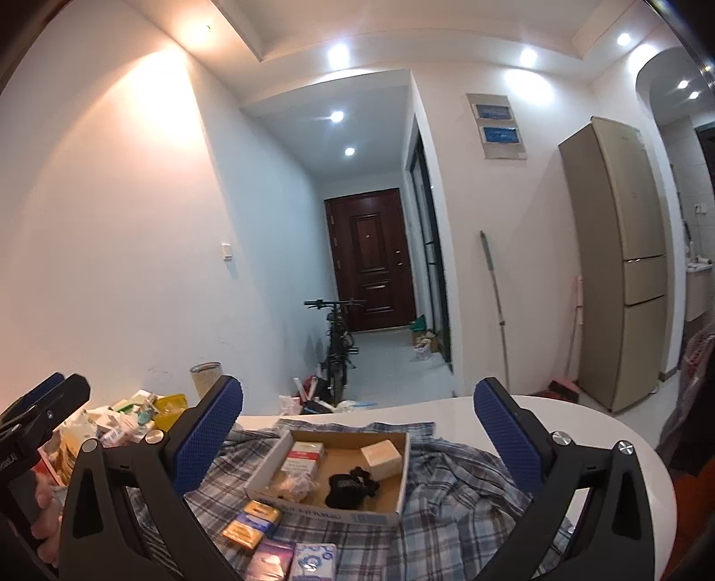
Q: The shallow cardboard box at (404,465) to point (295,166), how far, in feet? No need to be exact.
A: Just about 10 feet.
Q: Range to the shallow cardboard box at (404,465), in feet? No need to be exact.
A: Maybe 1 foot.
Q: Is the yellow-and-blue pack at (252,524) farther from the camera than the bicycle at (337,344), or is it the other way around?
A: The bicycle lies farther out.
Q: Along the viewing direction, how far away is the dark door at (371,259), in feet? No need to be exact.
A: Maybe 14 feet.
